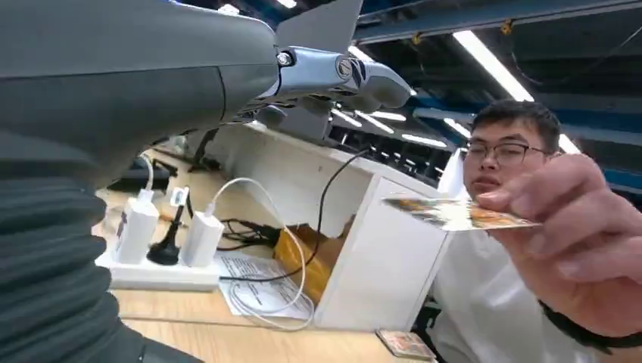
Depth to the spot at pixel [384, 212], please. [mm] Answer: 478 mm
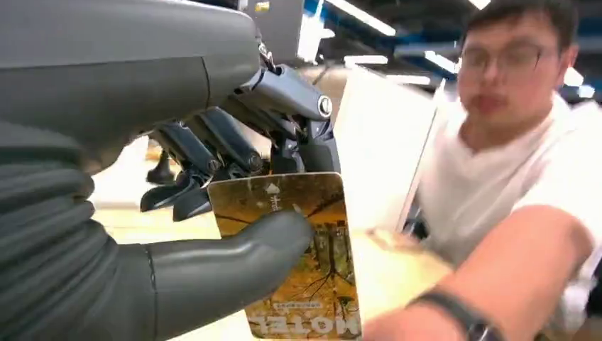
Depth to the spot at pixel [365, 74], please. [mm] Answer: 431 mm
